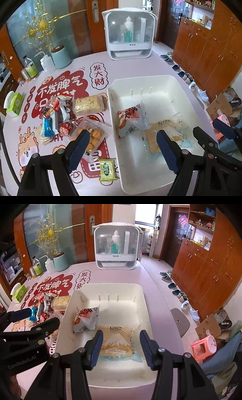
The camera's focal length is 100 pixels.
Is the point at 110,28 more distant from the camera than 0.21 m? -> yes
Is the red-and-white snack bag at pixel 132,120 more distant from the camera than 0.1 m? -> yes
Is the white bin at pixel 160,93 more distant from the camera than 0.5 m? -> no
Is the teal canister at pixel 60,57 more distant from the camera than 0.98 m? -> no
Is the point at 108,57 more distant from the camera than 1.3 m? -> no
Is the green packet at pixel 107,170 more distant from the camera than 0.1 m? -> yes
